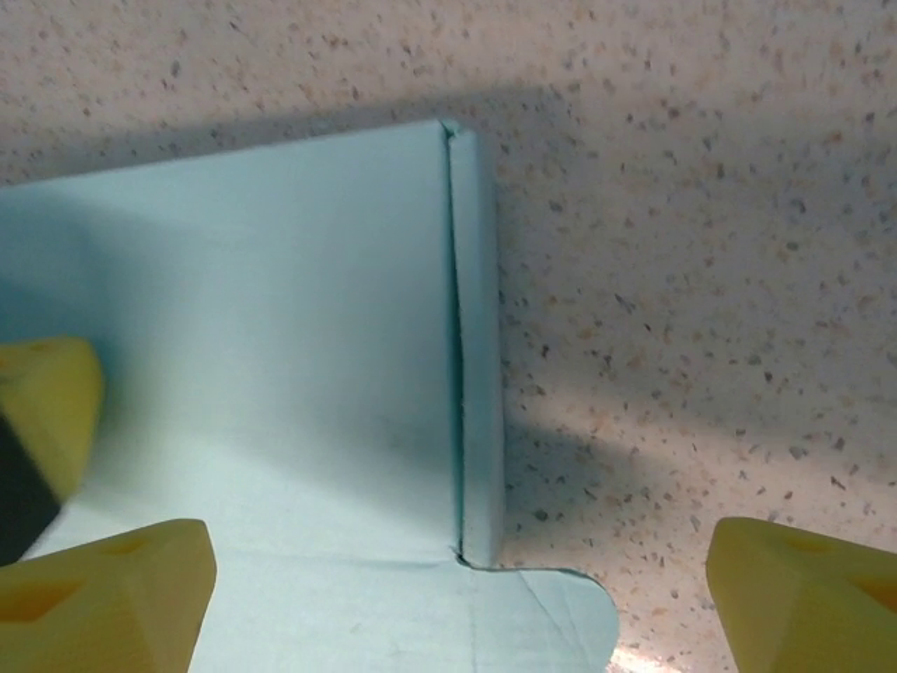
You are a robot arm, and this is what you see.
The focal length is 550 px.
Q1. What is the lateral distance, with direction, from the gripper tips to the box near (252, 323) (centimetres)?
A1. 5.2 centimetres to the left

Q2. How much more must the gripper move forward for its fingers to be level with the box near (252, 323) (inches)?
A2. ~2.3 inches

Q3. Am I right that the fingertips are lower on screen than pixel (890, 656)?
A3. no

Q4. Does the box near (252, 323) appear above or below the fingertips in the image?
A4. above

